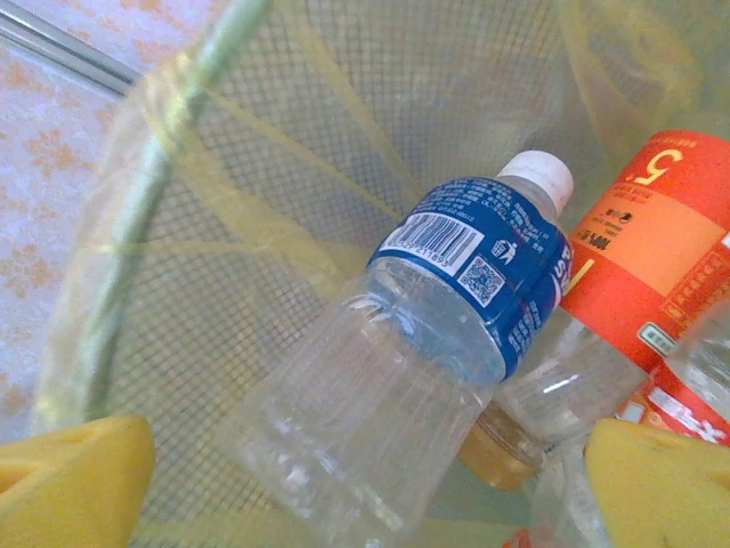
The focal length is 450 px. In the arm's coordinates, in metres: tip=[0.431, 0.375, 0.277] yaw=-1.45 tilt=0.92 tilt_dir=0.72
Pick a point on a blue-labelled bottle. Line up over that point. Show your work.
Blue-labelled bottle: pixel (350, 433)
Where the gripper would land: (527, 414)
Offset right in the image ≈ -0.019 m
Offset up in the image ≈ -0.001 m
Image right, in the arm's axes = (cos(yaw), sin(yaw)) = (cos(-1.45), sin(-1.45)) = (0.121, -0.993)
Image up, in the arm's axes = (-sin(yaw), cos(yaw)) = (0.993, 0.121)
Move = offset right × image right + offset up × image up = -0.019 × (0.121, -0.993) + (-0.001) × (0.993, 0.121) = (-0.003, 0.019) m
Target = tip + move = (0.431, 0.375) + (-0.003, 0.019) = (0.428, 0.394) m
Distance to move = √((-0.003)² + 0.019²) = 0.019 m
Lined up before the move (within 0.02 m)? 0.019 < 0.02, so yes
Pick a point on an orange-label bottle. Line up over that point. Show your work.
Orange-label bottle: pixel (653, 242)
Where the gripper would land: (527, 414)
Offset right in the image ≈ 0.051 m
Offset up in the image ≈ 0.058 m
Image right, in the arm's axes = (cos(yaw), sin(yaw)) = (cos(-1.45), sin(-1.45)) = (0.121, -0.993)
Image up, in the arm's axes = (-sin(yaw), cos(yaw)) = (0.993, 0.121)
Move = offset right × image right + offset up × image up = 0.051 × (0.121, -0.993) + 0.058 × (0.993, 0.121) = (0.064, -0.044) m
Target = tip + move = (0.431, 0.375) + (0.064, -0.044) = (0.495, 0.331) m
Distance to move = √(0.064² + (-0.044)²) = 0.078 m
Lined up before the move (within 0.02 m)? 0.078 ≥ 0.02, so no
